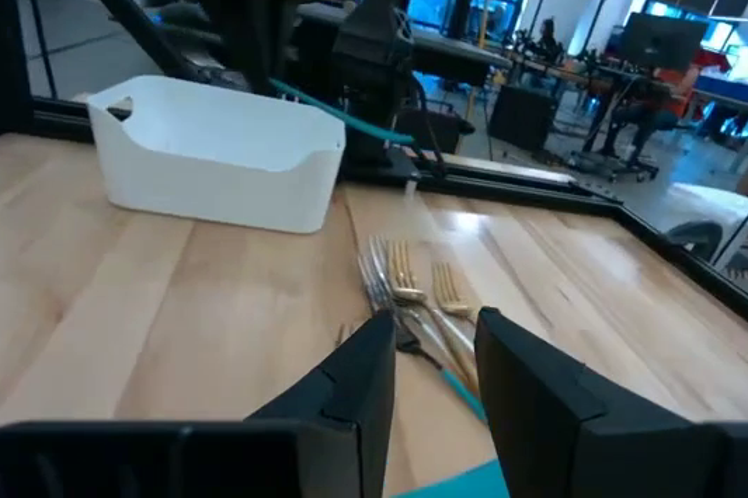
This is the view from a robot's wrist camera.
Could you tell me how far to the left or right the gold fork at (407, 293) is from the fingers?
left: 4 mm
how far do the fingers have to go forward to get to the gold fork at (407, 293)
216 mm
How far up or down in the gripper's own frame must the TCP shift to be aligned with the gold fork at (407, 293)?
down: 98 mm
